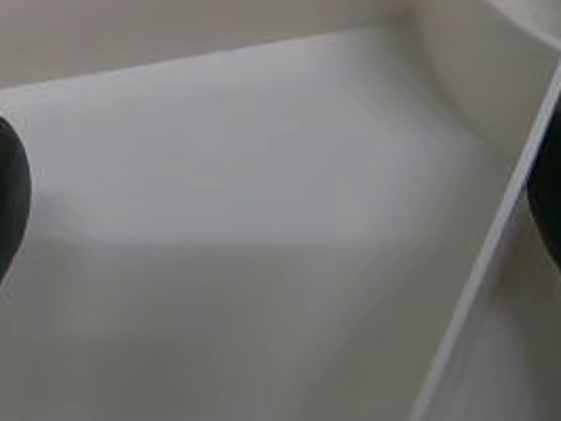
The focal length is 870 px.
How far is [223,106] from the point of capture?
0.124 m

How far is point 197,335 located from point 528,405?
4.0 cm

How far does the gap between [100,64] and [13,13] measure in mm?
16

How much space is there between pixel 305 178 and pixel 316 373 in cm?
2.6

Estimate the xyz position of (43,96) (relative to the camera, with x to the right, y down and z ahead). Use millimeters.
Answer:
(-37, -18, 129)

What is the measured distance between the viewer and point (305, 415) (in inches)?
4.13

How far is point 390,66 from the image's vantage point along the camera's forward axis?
0.121 meters

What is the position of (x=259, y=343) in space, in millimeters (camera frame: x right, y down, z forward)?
(-3, 16, 110)

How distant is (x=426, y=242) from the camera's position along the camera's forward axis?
10.9 centimetres

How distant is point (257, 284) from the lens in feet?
0.371

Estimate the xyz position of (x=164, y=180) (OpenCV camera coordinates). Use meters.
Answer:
(-0.016, -0.004, 0.121)

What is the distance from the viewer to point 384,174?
11.5cm

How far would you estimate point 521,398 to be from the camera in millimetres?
98

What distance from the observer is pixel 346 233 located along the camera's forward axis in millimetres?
113

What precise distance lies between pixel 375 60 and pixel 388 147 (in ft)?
0.046

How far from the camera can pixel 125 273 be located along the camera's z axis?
116mm
